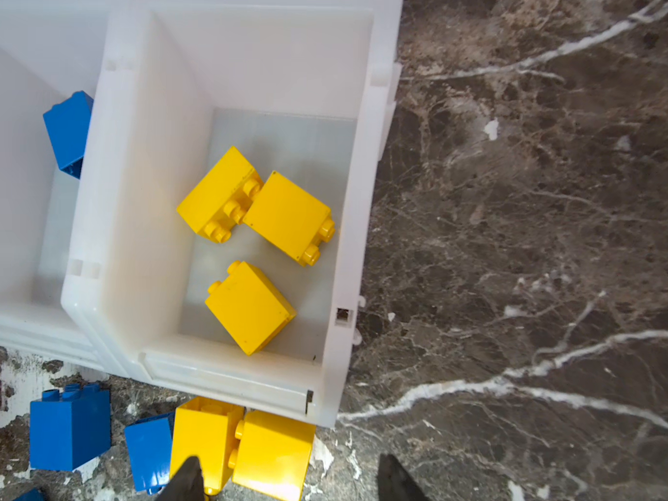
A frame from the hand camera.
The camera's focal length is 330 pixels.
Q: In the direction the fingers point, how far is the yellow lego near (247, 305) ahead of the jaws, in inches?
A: 3.7 inches forward.
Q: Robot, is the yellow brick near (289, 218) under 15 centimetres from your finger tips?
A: Yes.
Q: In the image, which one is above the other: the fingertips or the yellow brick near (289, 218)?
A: The yellow brick near (289, 218) appears above the fingertips in the image.
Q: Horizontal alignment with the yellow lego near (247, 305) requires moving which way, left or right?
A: I'm going with left.
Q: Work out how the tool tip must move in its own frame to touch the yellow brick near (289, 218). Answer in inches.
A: The gripper should go 0.1 inches right, 1.5 inches up and 4.4 inches forward.
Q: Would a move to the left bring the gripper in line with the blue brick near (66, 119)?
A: Yes.
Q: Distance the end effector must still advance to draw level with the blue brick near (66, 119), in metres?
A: Around 0.167 metres forward.
